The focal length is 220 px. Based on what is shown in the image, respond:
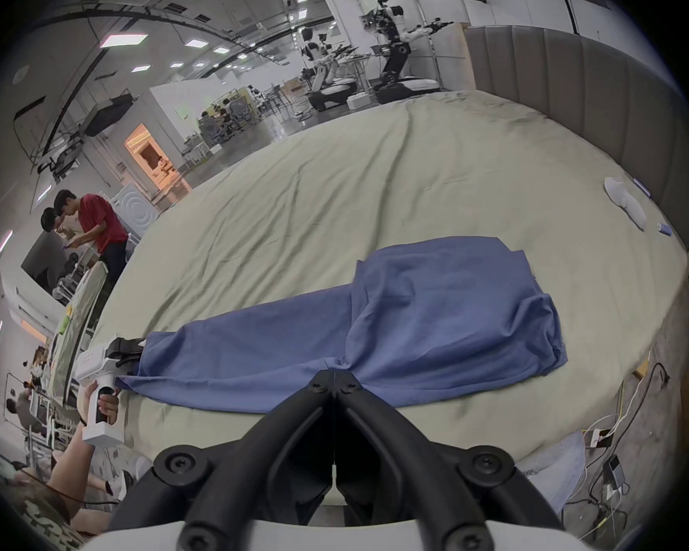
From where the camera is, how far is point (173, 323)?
33.9 cm

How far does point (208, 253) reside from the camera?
441 millimetres

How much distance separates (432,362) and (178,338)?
0.355 m

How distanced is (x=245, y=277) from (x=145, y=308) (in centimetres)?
36.8

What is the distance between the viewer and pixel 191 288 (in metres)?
0.386

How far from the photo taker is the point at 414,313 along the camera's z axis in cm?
20.1

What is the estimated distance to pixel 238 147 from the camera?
380.3 centimetres

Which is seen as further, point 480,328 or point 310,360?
point 310,360

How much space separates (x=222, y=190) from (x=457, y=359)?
862mm

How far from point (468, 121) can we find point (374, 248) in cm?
55.3

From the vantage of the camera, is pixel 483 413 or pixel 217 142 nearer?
pixel 483 413

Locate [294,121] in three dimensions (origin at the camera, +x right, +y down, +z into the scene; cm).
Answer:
(-89.5, -285.3, 340.9)

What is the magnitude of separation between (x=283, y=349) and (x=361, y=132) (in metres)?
0.659

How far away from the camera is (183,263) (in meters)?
0.467

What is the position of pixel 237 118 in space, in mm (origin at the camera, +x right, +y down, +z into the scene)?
(-3044, -4614, 4925)

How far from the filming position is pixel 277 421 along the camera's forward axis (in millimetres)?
61

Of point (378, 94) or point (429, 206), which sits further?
point (378, 94)

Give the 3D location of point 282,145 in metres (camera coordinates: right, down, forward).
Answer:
(-0.255, -0.549, 0.809)

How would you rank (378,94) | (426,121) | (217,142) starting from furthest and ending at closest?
(217,142), (378,94), (426,121)

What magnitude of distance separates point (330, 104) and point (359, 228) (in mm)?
3902

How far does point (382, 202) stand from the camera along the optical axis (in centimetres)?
35.0

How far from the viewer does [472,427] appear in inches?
5.50

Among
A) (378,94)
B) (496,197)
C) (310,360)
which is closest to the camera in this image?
(310,360)
